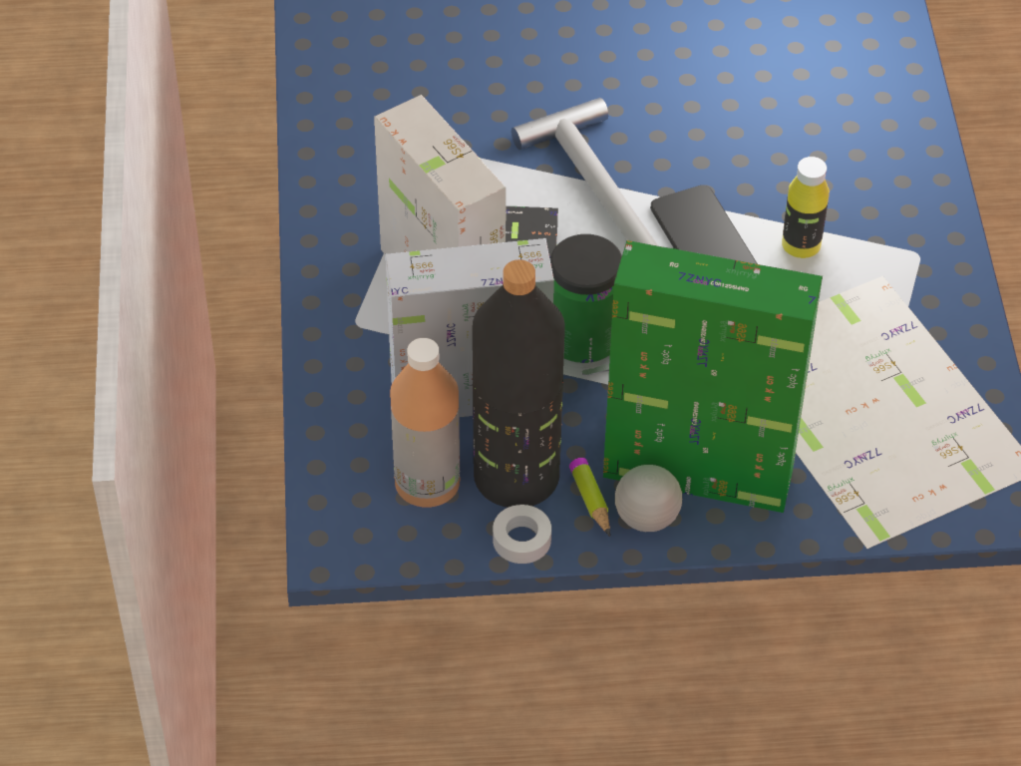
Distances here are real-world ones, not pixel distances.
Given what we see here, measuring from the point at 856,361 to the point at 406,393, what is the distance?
525 mm

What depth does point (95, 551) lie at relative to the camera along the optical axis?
3617 millimetres

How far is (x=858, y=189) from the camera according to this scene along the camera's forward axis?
2.841 metres

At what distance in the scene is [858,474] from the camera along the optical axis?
2.591 m

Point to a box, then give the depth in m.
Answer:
(433, 185), 2.563 m

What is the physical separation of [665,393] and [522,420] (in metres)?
0.140

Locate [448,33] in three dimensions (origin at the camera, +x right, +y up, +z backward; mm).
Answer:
(-73, 411, -2993)

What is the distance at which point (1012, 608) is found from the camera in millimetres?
3565

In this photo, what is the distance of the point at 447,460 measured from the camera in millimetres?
2514

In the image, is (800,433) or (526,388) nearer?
(526,388)

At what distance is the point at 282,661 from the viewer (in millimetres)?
3503

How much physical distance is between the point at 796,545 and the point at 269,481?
132.2cm

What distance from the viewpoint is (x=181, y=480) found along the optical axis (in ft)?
10.129

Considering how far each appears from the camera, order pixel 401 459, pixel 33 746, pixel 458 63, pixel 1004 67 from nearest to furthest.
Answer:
pixel 401 459
pixel 458 63
pixel 33 746
pixel 1004 67

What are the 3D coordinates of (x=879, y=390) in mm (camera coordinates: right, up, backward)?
(386, -8, -2660)

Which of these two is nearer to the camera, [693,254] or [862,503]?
[693,254]

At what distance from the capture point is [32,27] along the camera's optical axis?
428.8 cm

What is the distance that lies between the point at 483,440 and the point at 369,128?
1.777ft
